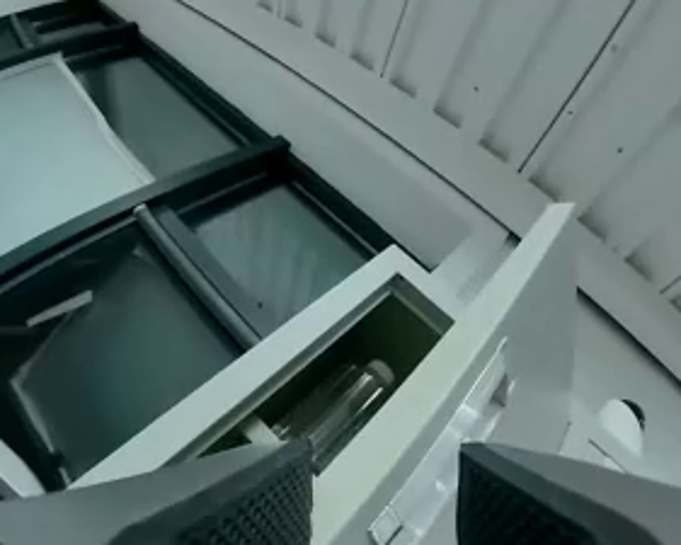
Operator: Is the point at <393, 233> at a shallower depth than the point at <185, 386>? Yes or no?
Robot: No.
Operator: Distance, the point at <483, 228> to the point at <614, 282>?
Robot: 1.7 feet.
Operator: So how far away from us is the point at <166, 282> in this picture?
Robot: 4.1 feet.
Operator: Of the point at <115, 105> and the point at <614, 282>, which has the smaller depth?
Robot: The point at <614, 282>.
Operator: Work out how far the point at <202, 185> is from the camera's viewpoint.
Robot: 4.7 feet.
